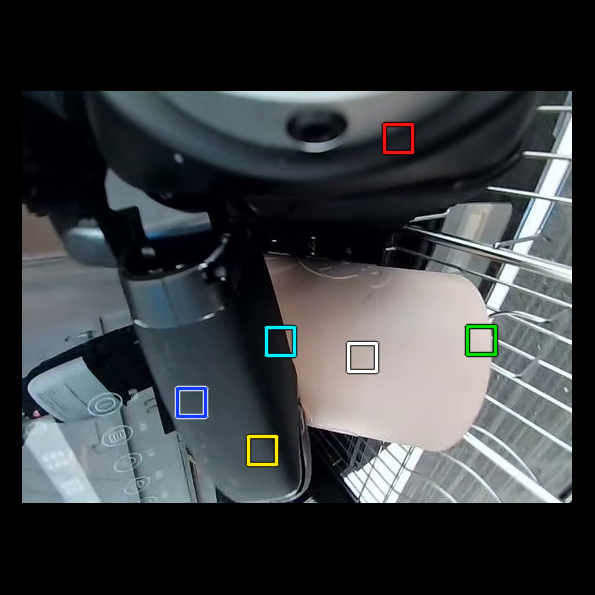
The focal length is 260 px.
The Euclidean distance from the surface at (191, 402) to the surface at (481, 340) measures 4in.
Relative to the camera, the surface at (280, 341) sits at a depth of 3in.
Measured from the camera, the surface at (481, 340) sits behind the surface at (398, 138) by 2in.
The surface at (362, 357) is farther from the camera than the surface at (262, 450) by 1in.
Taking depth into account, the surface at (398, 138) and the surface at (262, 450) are 3in apart.
